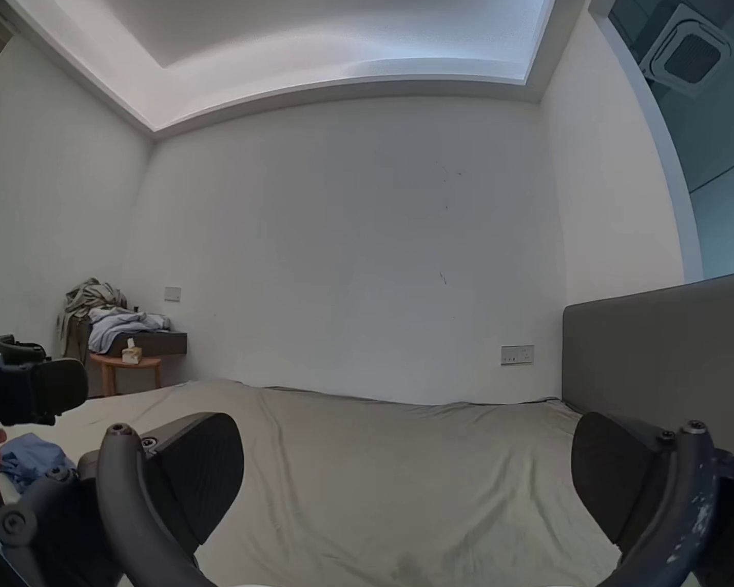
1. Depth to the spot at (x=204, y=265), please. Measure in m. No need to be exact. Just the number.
1.8
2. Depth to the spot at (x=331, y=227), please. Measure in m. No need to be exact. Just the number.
1.6
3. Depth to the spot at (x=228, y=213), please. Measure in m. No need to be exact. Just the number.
1.8
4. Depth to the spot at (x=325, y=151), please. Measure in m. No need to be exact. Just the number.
1.7
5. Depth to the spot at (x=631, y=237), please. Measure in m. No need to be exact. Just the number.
0.8
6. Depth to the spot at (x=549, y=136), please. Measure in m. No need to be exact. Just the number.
1.4
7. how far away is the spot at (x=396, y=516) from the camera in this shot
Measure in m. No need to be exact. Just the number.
0.5
